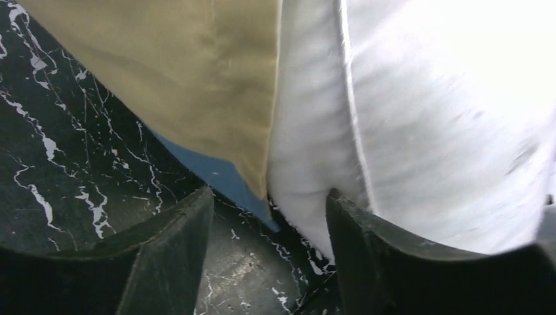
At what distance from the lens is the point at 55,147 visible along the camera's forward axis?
1.085 feet

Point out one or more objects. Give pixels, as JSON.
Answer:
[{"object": "pillow", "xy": [446, 118]}]

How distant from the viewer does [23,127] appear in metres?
0.325

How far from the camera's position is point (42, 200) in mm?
314

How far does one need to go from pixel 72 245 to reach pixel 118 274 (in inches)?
12.85

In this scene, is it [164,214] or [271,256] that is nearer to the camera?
[164,214]

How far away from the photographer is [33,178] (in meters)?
0.316

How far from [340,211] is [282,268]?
298 mm

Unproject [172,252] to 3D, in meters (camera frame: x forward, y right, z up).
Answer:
(0.091, -0.032, -0.030)

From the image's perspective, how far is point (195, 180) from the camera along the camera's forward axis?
1.229ft

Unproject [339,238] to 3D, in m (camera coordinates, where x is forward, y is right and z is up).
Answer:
(0.120, 0.028, -0.033)

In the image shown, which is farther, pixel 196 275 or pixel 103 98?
pixel 103 98

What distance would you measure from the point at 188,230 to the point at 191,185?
0.275 meters

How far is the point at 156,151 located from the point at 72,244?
0.139m

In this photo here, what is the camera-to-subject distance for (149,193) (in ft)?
1.159

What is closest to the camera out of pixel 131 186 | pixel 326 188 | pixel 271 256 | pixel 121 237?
pixel 121 237

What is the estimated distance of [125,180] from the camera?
34.8cm

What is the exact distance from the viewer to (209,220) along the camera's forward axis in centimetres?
14.3
